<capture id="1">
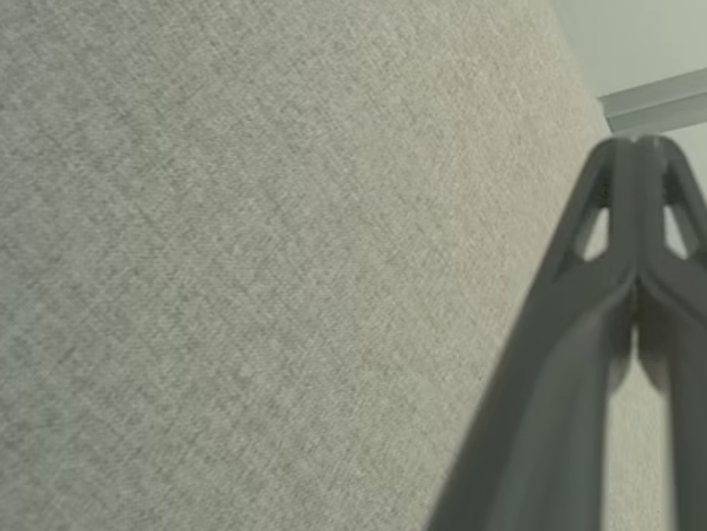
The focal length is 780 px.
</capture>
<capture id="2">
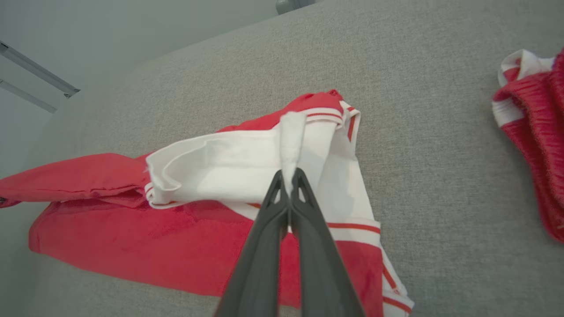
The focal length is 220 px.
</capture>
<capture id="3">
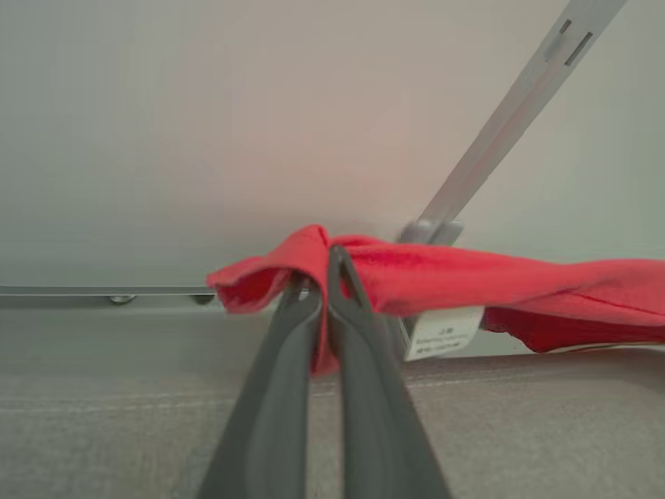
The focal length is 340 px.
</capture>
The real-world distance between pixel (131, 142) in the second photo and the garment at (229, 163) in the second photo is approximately 22.2 cm.
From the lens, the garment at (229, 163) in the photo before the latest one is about 14.4 cm away.
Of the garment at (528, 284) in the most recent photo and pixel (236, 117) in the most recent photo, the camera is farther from pixel (236, 117) in the most recent photo.
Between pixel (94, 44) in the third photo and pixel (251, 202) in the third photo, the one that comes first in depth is pixel (94, 44) in the third photo.
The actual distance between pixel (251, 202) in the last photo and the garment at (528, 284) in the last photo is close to 26.8 cm.
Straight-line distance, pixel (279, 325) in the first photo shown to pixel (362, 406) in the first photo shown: 3.5 cm.
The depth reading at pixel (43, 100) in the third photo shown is 23.5 cm.
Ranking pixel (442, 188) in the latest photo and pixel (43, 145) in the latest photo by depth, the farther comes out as pixel (442, 188) in the latest photo.
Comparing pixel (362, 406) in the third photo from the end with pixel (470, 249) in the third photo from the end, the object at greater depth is pixel (470, 249) in the third photo from the end.
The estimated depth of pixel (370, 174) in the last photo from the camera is 36.5 cm.
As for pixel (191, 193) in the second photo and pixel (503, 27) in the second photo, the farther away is pixel (503, 27) in the second photo.
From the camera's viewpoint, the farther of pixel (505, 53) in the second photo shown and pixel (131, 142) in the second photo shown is pixel (131, 142) in the second photo shown.
